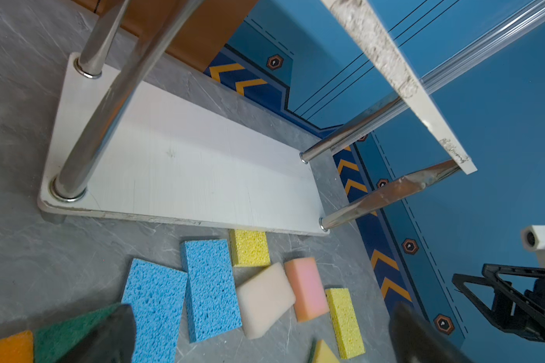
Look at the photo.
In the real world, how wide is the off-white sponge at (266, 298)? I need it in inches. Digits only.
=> 2.9
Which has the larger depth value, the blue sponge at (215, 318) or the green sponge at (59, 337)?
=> blue sponge
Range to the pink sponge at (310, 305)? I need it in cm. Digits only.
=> 48.0
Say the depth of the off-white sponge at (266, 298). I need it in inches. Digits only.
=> 16.5
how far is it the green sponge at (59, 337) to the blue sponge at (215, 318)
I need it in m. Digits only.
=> 0.175
